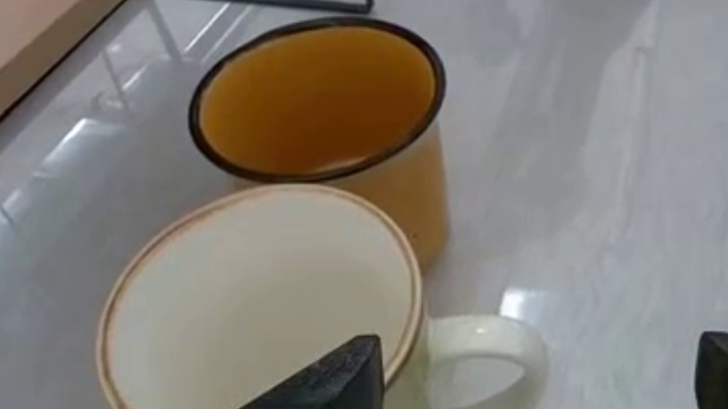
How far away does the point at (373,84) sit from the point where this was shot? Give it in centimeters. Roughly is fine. Estimated at 35 cm.
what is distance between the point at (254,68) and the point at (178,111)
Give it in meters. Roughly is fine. roughly 0.16 m
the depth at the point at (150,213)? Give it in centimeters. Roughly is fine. About 42 cm.
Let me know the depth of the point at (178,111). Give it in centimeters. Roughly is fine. Close to 49 cm.
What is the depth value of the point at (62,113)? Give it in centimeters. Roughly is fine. 51 cm or so.
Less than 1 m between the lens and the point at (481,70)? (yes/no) Yes
